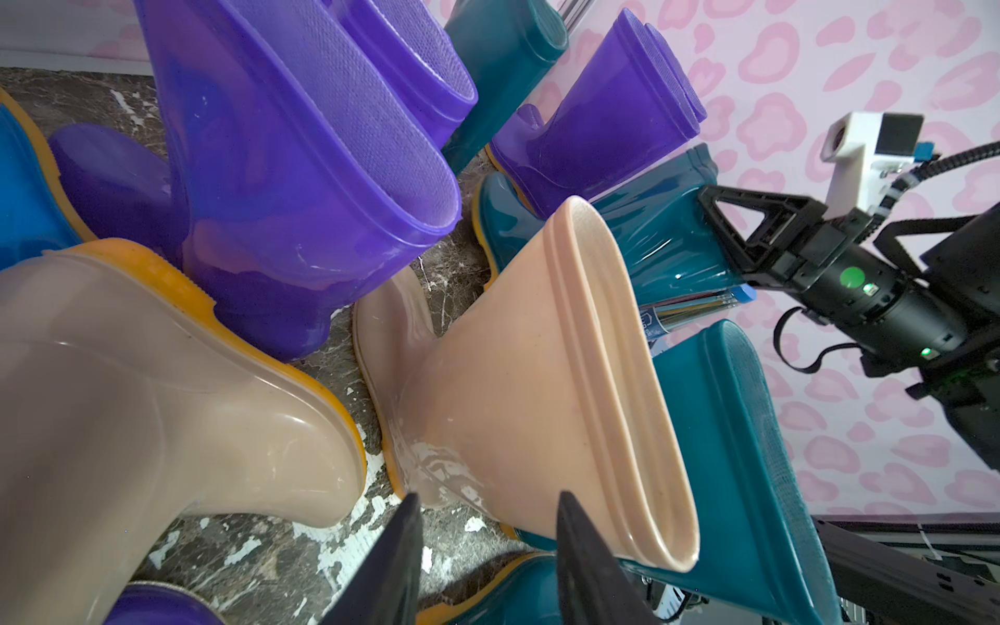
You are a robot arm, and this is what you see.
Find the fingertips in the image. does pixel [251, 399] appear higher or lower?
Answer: higher
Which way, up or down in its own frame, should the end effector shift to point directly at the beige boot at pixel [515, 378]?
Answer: down
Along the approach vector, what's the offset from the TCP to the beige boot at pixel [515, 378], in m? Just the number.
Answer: 0.094
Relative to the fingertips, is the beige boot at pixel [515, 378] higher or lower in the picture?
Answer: higher
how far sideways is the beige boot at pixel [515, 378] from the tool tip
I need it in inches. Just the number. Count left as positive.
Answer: -0.6
